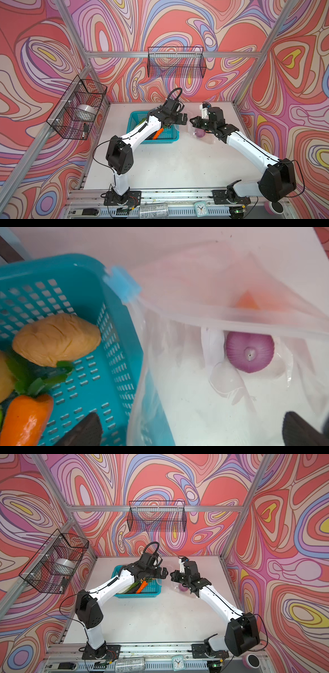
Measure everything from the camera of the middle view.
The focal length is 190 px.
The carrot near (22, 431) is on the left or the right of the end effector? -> Left
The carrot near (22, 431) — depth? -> Approx. 192mm
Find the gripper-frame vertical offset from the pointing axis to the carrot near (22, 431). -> Down 97mm
